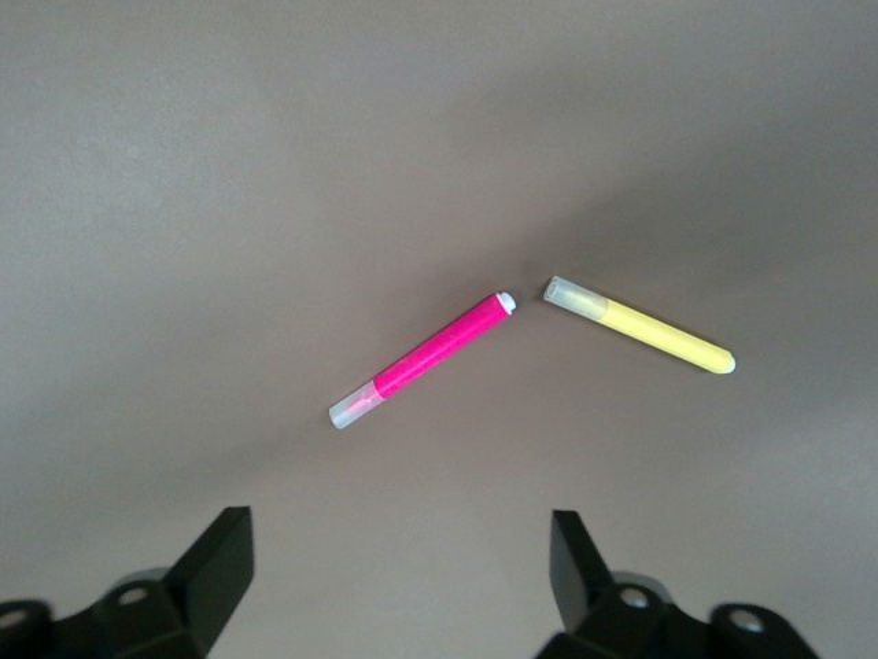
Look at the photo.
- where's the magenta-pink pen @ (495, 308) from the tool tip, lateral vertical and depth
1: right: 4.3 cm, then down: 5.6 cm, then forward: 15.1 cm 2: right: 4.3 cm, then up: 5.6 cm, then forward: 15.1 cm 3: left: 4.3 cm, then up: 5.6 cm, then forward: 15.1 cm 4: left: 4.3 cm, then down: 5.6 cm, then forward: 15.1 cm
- 2: right: 4.3 cm, then up: 5.6 cm, then forward: 15.1 cm
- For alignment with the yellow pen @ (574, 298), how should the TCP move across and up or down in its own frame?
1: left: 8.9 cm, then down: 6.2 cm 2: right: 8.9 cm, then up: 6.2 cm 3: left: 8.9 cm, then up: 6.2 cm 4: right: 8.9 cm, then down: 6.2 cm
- 2: right: 8.9 cm, then up: 6.2 cm
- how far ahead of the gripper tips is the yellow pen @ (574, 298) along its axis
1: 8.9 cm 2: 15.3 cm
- 2: 15.3 cm
